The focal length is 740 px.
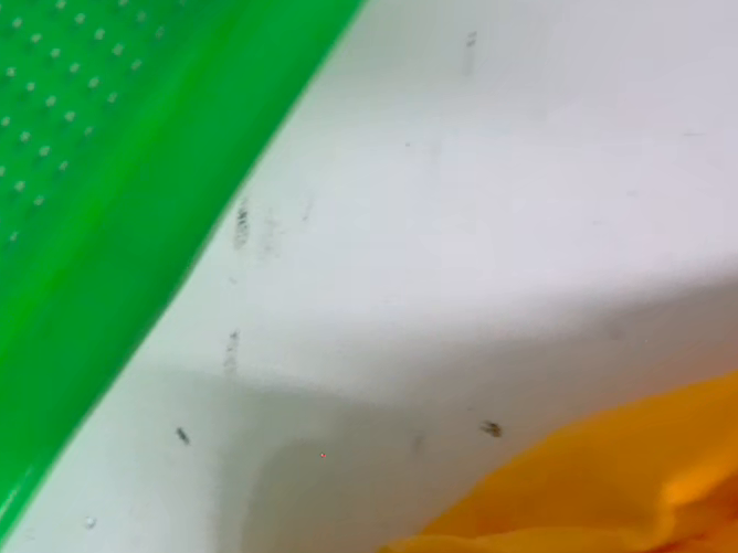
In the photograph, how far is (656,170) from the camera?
0.824 ft

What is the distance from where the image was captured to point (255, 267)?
0.736 ft

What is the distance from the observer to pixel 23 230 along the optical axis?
0.208 m

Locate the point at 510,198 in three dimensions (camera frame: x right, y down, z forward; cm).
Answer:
(4.4, -2.3, 24.1)

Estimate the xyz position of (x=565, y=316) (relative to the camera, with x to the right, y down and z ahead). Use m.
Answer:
(0.062, 0.012, 0.243)

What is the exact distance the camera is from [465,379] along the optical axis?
236 mm

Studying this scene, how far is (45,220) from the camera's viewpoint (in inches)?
8.26

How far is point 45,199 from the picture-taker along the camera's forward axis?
0.688ft

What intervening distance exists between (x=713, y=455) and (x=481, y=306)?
0.246 feet

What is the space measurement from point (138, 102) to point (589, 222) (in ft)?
0.477

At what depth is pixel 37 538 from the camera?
0.209m

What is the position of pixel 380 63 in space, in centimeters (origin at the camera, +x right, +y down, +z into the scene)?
(0.3, -6.3, 23.5)

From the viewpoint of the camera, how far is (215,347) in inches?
8.70

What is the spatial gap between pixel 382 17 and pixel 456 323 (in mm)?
93

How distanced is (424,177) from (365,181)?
1.9 cm

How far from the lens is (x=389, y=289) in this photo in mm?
232
